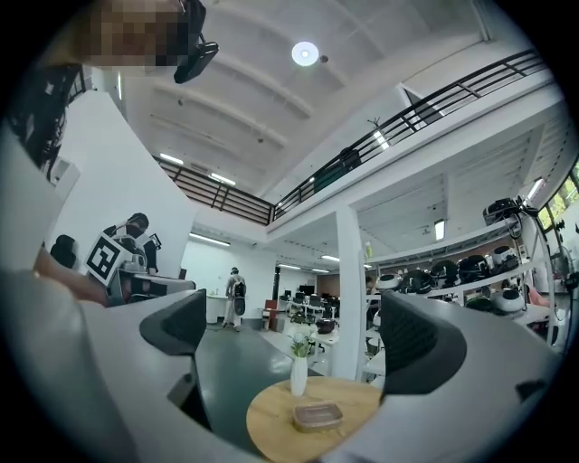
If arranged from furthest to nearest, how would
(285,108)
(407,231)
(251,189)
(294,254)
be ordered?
(251,189), (294,254), (285,108), (407,231)

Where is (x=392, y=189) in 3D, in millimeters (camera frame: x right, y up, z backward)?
(1274, 484, -1437)

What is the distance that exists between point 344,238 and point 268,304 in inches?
150.71

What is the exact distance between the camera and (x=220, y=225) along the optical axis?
3133 millimetres

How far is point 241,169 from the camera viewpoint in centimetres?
595.7

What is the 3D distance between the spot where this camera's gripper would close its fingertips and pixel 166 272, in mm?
1686

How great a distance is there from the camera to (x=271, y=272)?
484.7 centimetres

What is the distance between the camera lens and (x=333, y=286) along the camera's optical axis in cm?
743.2

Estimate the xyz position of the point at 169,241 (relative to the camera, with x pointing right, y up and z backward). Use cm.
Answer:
(-131.4, -15.0, -120.6)

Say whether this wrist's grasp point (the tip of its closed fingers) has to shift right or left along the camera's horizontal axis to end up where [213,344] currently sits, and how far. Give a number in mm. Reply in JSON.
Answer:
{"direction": "left", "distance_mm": 1413}

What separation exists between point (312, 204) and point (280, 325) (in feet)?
12.872

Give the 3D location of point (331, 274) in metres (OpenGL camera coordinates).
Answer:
(2.506, -2.786, -7.789)

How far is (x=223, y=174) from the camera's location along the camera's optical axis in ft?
20.274

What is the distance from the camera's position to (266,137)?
4562 millimetres

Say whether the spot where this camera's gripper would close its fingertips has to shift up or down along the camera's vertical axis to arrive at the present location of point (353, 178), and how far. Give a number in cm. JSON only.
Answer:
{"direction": "up", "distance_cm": 75.8}

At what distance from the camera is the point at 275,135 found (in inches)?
174.67

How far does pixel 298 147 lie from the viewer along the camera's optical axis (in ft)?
13.318

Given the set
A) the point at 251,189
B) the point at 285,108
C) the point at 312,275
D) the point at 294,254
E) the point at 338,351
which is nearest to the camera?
the point at 338,351

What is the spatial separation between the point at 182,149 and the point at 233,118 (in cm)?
304.9

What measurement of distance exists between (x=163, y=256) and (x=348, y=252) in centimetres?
215.7

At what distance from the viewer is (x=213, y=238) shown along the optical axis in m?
3.990

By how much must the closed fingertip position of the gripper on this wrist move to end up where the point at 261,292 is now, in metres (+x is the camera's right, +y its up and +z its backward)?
(-0.957, -2.166, -4.290)

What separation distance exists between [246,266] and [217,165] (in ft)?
16.034

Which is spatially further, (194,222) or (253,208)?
(253,208)

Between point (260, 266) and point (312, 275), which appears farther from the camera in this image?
point (312, 275)

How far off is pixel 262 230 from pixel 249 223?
41.8 cm

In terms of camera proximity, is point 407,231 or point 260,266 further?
point 260,266
